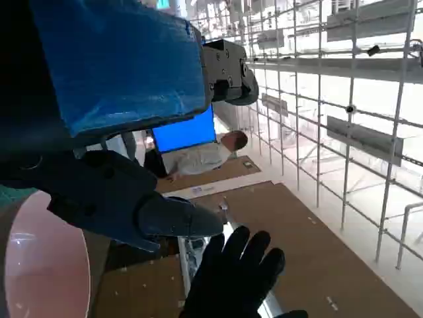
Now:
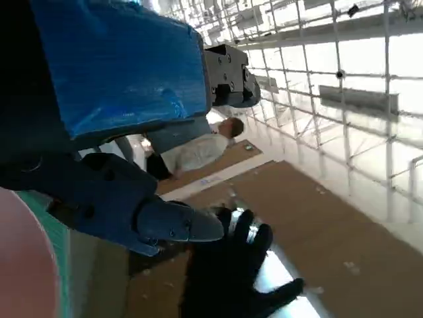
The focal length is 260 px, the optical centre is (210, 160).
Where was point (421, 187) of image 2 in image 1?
[413, 234]
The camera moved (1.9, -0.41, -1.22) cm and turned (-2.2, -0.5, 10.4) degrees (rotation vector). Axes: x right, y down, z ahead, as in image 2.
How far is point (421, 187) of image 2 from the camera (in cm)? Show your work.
In image 1: (413, 234)
Lens distortion: small
Without the rotation = (413, 234) rotated by (2.2, 0.5, -10.4) degrees = (424, 186)
Disparity in x = 424 - 421 = 3 px, too small to triangulate
Depth by eye ~ 245.0 cm
